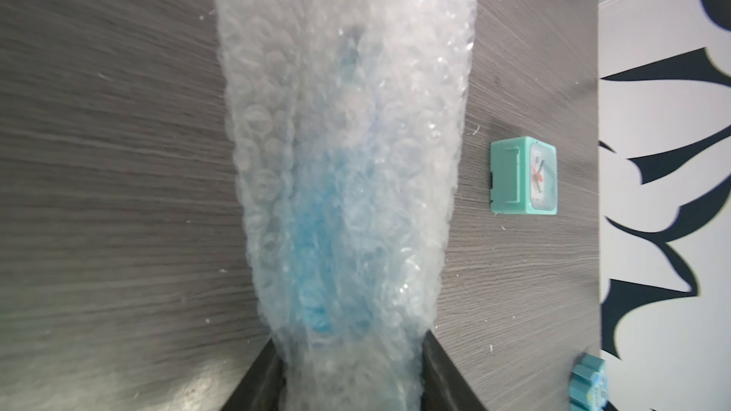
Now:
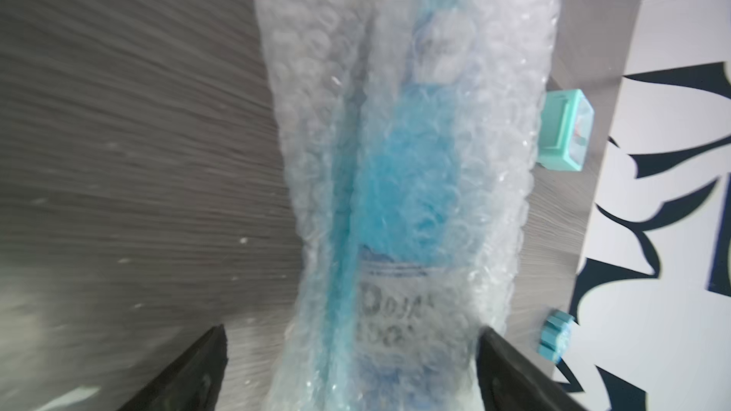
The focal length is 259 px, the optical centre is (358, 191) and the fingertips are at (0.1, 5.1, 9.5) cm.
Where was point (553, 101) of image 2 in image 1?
[501, 153]
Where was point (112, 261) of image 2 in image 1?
out of view
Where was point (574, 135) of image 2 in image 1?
[536, 180]
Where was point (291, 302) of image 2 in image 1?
out of view
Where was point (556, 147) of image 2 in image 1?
[516, 201]
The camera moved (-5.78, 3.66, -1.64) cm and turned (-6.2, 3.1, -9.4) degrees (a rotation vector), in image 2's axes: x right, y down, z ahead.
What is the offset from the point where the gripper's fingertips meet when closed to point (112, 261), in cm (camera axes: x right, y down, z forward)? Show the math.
Same point in image 1: out of view, so can't triangulate
Depth ≈ 7.8 cm
Right of the camera = (x − centre x) × depth ÷ focal length = (112 − 358) × 7.8 ÷ 259 = -7.4 cm
Down from the camera = (y − centre y) × depth ÷ focal length = (261 − 191) × 7.8 ÷ 259 = 2.1 cm
Offset = (right, down, depth) − fingertips = (-7.4, 2.1, 7.8) − (0.1, 5.1, 9.5) = (-7.5, -3.0, -1.7) cm
Is that point where the fingertips would close? no
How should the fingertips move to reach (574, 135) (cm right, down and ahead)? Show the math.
Same point in image 1: (536, 180)
Lens distortion: small
Without the rotation = (536, 180) rotated by (6.2, -3.1, 9.4) degrees = (519, 180)
Disparity in x = 519 − 574 = -55 px
Pixels from centre = 519 − 358 = 161 px
Depth = (focal length × move right − pixels from centre × move ahead) ÷ disparity = (259 × (-5.78) − 161 × (-1.64)) ÷ (-55) = (-1497.02 − (-264.04)) ÷ (-55) = -1232.98 ÷ (-55) = 22.4 cm
Right of the camera ≈ 18.8 cm
Down from the camera ≈ -4.5 cm
Offset = (right, down, depth) − fingertips = (18.8, -4.5, 22.4) − (0.1, 5.1, 9.5) = (18.7, -9.6, 12.9) cm
Is that point where the fingertips would close? no
